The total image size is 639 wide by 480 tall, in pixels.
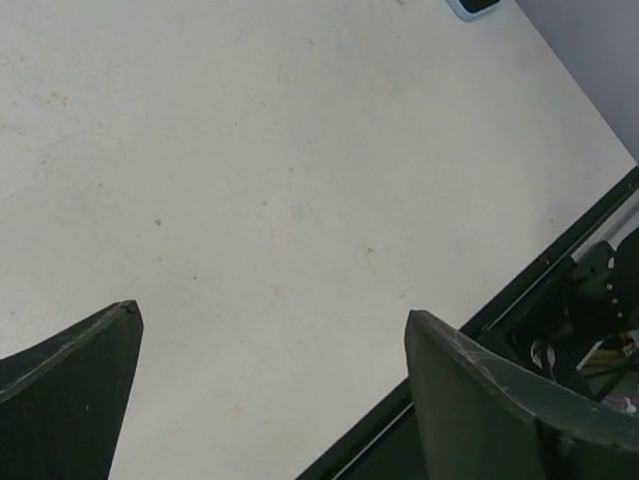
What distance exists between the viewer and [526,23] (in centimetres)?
72.4

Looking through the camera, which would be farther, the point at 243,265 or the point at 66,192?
the point at 243,265

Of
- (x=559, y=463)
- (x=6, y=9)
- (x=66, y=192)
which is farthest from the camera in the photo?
(x=6, y=9)

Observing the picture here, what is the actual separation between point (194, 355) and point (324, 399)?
11.0 cm

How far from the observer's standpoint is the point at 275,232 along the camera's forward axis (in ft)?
1.54

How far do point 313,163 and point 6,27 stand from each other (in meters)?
0.28

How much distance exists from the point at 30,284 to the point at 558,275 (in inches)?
19.50

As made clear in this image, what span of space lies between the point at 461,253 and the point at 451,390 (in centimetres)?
45.4

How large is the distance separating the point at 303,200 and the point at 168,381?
19.5 cm

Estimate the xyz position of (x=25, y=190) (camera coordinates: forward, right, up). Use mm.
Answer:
(393, -216, 37)

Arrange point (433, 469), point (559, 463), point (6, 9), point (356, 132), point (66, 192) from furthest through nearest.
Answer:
point (356, 132) → point (6, 9) → point (66, 192) → point (433, 469) → point (559, 463)

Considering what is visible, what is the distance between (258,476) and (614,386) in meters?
0.39

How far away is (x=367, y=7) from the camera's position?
609mm

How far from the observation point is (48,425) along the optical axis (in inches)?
3.67

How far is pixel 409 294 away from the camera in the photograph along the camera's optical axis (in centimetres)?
50.6

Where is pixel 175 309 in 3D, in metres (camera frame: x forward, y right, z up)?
(0.411, -0.109, -0.053)

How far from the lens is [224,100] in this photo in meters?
0.49

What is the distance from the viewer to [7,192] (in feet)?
1.27

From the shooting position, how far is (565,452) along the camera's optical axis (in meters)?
0.06

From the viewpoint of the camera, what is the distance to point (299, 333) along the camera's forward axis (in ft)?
1.47

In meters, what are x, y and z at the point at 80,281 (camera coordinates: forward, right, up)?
(0.388, -0.173, -0.030)

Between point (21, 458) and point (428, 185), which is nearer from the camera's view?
point (21, 458)

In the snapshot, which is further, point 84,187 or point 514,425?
point 84,187
